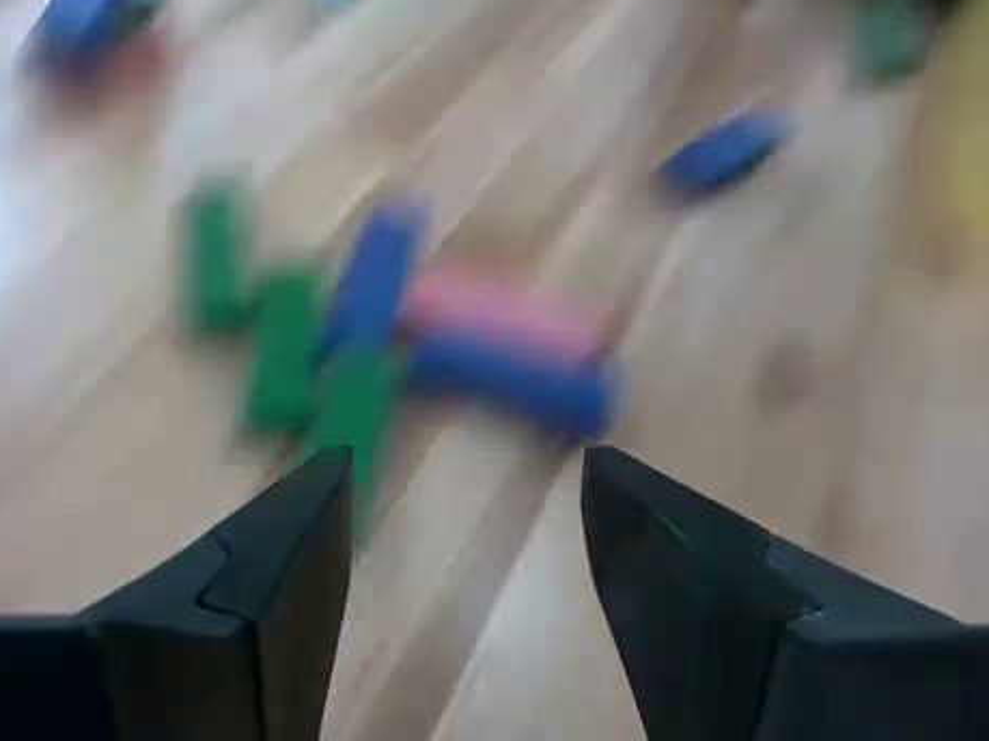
[request] If I push the green block at (x=281, y=406) from its right side, will it move away from the centre or toward the centre of the photo?
[reply] Away from the centre.
[request] From the camera's perspective, is 'to the right of the green block at (x=281, y=406)' a wrong description of where the pink block at (x=457, y=300) is?
[reply] No.
